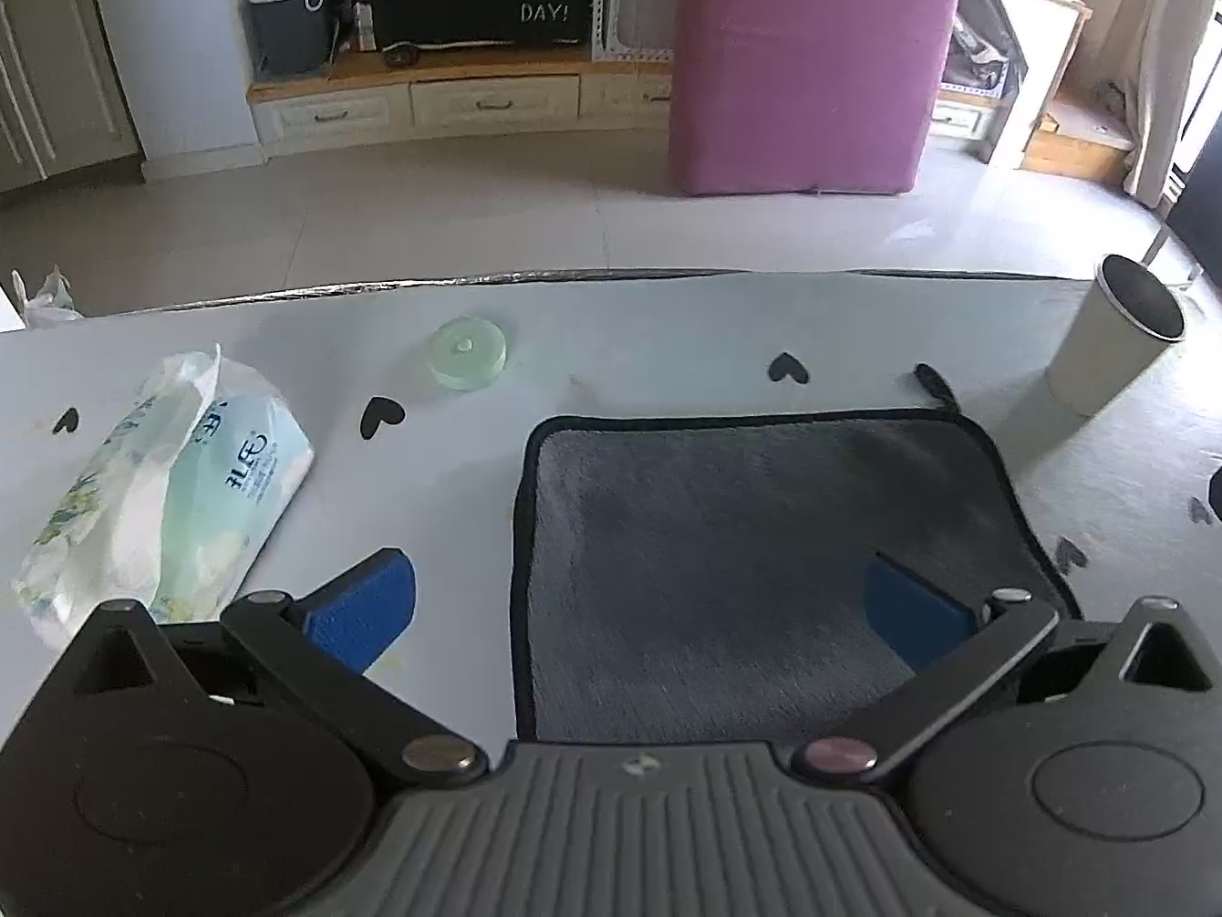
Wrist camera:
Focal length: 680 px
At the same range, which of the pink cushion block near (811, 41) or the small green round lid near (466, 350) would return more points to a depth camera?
The pink cushion block
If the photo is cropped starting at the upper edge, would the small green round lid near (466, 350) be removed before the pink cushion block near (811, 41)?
No
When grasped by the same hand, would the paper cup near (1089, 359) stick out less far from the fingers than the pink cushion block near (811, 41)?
Yes
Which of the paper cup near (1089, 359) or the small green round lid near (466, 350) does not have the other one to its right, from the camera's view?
The paper cup
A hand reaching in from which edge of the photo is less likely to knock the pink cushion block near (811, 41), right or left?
Left
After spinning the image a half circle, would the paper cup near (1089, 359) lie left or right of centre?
Left
